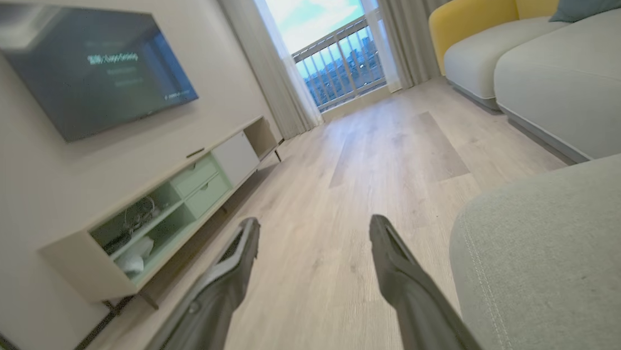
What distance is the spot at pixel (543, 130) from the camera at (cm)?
about 99.8 centimetres
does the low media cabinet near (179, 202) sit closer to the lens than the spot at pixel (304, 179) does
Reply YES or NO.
YES
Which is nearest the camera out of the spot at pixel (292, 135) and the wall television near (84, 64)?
the wall television near (84, 64)
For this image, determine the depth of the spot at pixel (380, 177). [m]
about 1.525 metres
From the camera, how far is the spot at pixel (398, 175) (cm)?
about 144.4 centimetres
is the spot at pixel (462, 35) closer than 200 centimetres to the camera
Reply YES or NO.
NO
